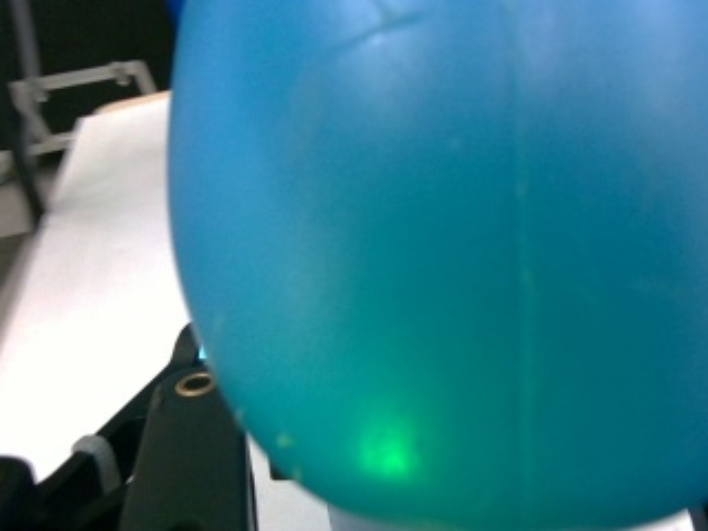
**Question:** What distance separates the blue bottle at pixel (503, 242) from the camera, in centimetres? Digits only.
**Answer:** 4.3

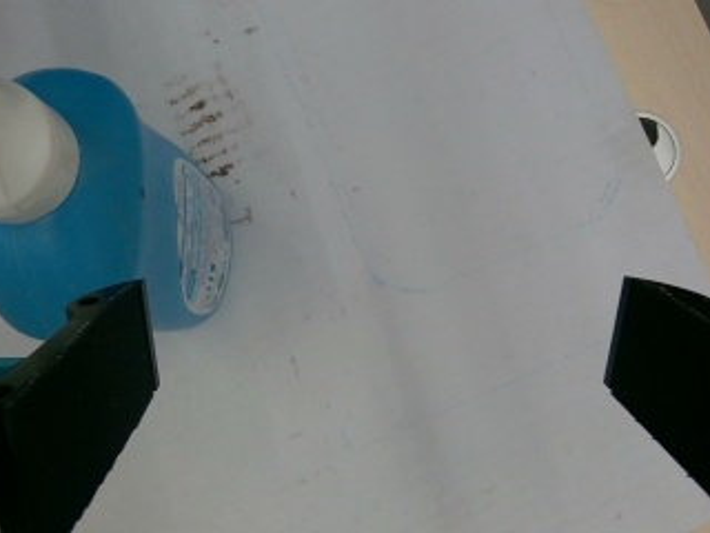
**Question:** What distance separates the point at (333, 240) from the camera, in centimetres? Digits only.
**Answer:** 29.8

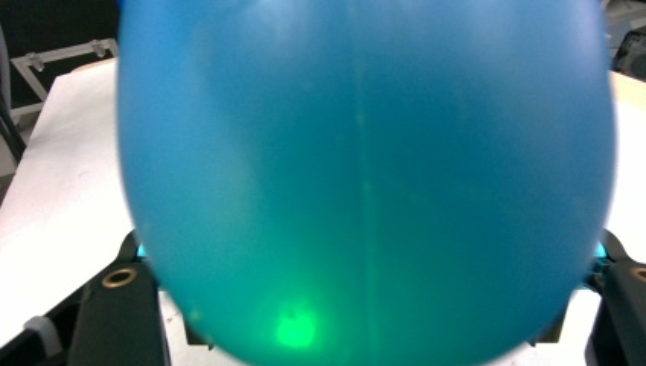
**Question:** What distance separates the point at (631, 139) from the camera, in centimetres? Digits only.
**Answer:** 25.0

